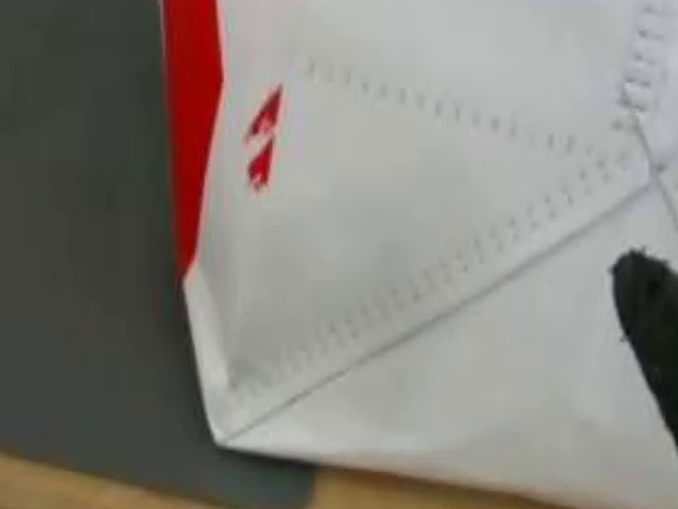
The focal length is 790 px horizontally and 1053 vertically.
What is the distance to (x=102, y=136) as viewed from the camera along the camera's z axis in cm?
38.8

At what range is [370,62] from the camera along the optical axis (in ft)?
0.704

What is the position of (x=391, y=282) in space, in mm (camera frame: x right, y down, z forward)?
(14, 6, 237)

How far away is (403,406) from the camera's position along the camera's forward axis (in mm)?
254

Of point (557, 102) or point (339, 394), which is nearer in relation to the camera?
point (557, 102)

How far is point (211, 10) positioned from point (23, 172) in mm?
164

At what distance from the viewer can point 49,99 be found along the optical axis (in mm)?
399

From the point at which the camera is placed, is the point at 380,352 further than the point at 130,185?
No

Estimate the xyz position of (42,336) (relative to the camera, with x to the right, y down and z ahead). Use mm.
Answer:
(-110, 23, 280)

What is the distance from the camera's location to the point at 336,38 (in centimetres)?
21.4

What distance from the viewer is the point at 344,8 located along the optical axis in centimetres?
21.1

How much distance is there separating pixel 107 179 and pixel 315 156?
174 millimetres

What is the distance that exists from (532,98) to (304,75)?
0.060m

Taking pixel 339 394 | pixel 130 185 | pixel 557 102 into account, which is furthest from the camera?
pixel 130 185

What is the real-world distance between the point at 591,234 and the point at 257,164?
0.094m

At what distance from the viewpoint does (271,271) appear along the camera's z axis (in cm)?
23.8

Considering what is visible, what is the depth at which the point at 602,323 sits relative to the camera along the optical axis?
23.9 centimetres
